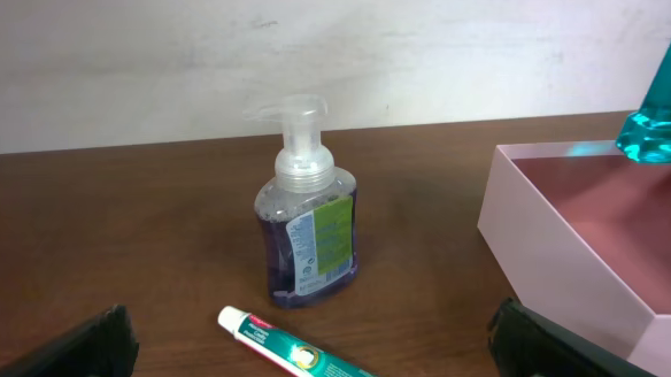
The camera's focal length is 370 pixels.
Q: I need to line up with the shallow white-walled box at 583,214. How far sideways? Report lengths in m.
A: 0.27 m right
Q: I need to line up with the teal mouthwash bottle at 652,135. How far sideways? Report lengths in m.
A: 0.24 m right
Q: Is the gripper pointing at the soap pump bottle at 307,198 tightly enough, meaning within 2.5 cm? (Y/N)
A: N
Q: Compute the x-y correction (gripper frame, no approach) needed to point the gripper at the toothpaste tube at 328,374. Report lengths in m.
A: 0.01 m right / 0.14 m down
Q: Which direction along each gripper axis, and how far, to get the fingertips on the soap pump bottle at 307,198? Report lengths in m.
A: 0.01 m left / 0.04 m down / 0.16 m forward
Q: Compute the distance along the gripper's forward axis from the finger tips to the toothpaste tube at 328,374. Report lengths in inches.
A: 4 in
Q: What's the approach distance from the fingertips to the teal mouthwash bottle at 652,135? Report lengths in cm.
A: 19 cm
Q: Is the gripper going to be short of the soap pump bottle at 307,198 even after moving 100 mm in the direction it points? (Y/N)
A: Y
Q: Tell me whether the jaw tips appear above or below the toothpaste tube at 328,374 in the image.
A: above
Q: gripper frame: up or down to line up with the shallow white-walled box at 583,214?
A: down
